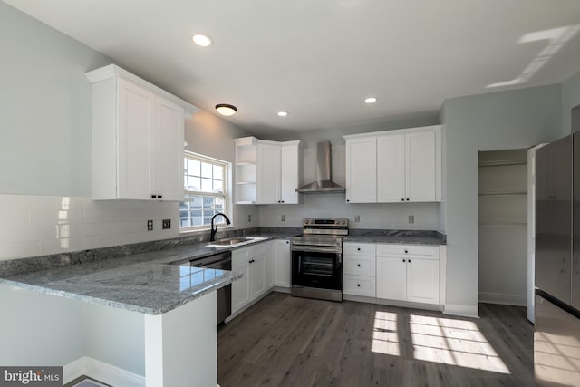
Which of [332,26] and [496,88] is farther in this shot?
[496,88]

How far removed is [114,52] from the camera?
2188mm

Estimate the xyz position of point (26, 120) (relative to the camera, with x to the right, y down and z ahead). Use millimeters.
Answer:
(-1810, -505, 1778)

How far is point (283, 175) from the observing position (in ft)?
14.2

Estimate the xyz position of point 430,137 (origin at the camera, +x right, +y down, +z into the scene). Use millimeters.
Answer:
(1910, -767, 3529)

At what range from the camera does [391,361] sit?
2232 mm

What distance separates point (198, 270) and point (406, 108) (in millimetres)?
3270

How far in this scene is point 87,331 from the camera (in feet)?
6.70

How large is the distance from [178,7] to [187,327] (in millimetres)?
1984

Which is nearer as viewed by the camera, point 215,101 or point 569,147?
point 569,147

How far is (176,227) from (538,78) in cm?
420

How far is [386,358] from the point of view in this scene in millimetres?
2271

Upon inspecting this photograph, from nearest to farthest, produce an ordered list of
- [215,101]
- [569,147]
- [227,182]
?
[569,147] → [215,101] → [227,182]

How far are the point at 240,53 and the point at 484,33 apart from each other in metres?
1.90

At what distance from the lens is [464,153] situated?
3.15 metres

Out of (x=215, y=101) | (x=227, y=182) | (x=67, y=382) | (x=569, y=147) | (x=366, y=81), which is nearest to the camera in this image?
(x=569, y=147)

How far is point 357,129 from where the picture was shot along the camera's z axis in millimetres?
4285

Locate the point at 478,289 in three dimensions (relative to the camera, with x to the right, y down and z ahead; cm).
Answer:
(248, 127, 341)

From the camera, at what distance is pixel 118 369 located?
6.10ft

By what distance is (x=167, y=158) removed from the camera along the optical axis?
2.50 metres

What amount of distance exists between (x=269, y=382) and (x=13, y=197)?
2.21 m

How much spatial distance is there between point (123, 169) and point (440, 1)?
2561 millimetres
